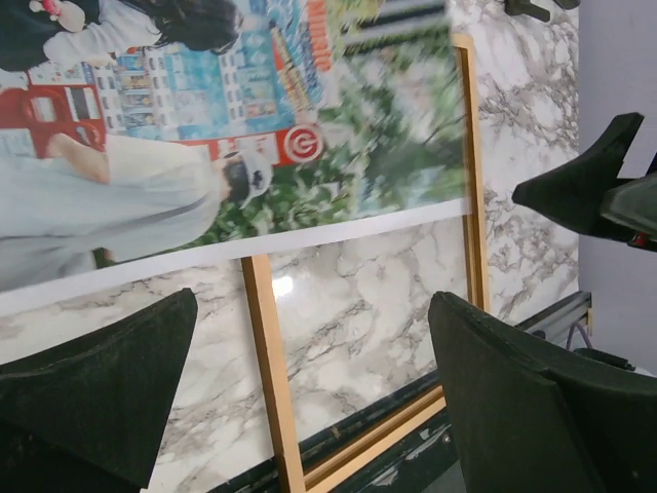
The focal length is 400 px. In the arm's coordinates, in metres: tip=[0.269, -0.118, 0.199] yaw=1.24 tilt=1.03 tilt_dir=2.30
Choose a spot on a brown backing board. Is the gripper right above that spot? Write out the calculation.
Brown backing board: pixel (352, 457)
Where the gripper would land: (163, 272)
Error right in the picture ≈ 0.177 m
Error up in the picture ≈ -0.196 m
Picture right, in the arm's axes = (cos(yaw), sin(yaw)) = (cos(1.24), sin(1.24)) = (0.325, 0.946)
Picture up, in the arm's axes = (-sin(yaw), cos(yaw)) = (-0.946, 0.325)
Move = error right * picture right + error up * picture up = 0.177 * (0.325, 0.946) + (-0.196) * (-0.946, 0.325) = (0.243, 0.104) m
Target = tip + move = (0.269, -0.118) + (0.243, 0.104) = (0.512, -0.014) m
Distance to move = sqrt(0.243^2 + 0.104^2) = 0.264 m
Lined up (within 0.02 m)? 0.264 >= 0.02, so no
